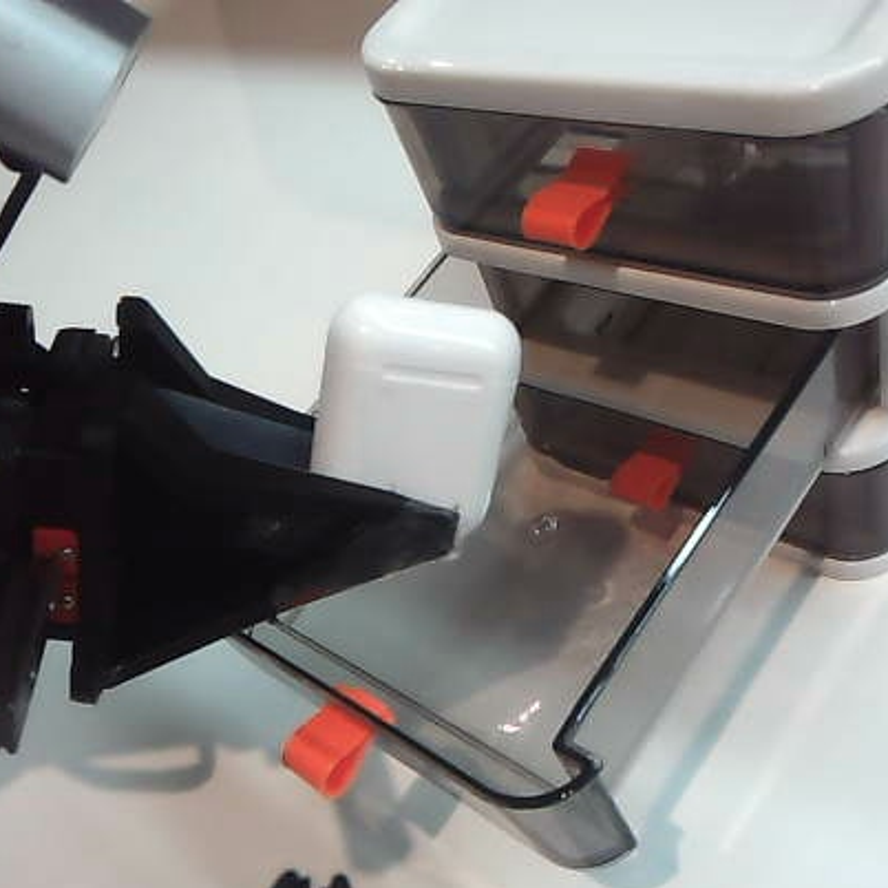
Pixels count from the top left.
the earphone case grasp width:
4 centimetres
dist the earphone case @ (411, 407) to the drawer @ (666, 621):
7 centimetres
